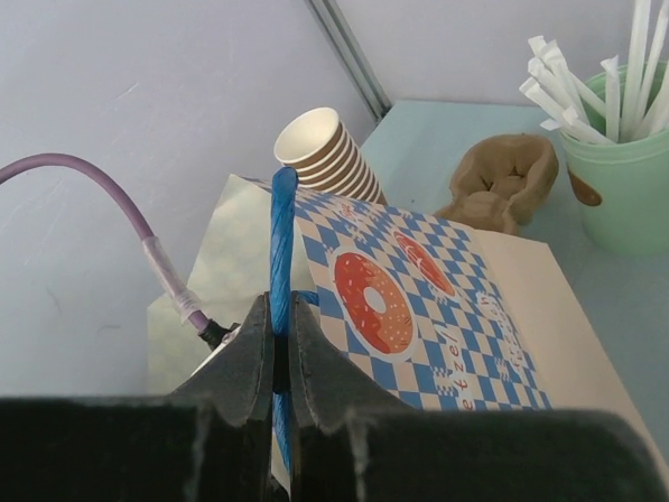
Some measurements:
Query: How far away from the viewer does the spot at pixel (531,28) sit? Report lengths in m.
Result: I'd say 0.621 meters.
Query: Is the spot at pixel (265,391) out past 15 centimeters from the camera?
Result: no
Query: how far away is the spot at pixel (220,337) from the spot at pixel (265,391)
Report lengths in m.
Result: It's about 0.145 meters.
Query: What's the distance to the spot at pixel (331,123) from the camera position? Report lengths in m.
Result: Close to 0.562 meters.
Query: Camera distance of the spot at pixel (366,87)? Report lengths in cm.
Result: Close to 89.6 centimeters.
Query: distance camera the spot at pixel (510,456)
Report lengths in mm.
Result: About 33 millimeters.
